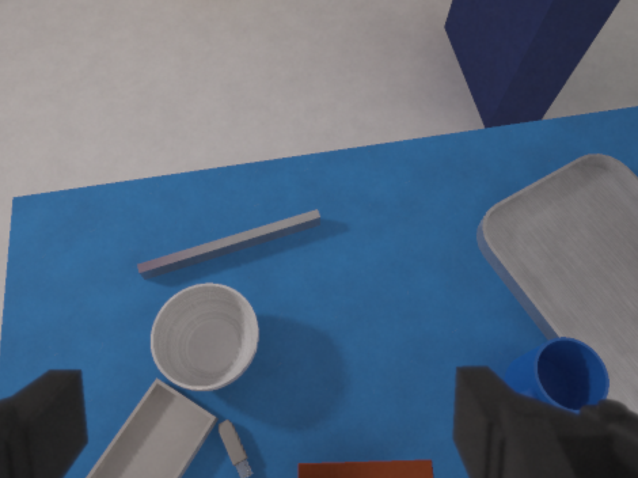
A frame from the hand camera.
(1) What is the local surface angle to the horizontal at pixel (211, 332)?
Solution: About 0°.
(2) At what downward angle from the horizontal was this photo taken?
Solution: About 66°.
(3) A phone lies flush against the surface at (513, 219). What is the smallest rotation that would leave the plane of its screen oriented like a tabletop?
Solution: About 0°.
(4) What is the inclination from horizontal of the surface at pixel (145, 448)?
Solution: About 0°.
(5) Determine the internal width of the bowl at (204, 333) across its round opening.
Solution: About 9.9 cm.
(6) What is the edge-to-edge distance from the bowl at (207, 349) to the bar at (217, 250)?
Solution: About 5.0 cm.
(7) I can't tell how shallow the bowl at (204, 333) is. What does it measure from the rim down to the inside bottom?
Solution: About 5.2 cm.
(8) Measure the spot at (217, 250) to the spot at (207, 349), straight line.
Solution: About 10.9 cm.
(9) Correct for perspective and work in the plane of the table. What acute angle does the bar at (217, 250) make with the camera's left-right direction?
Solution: About 20°.
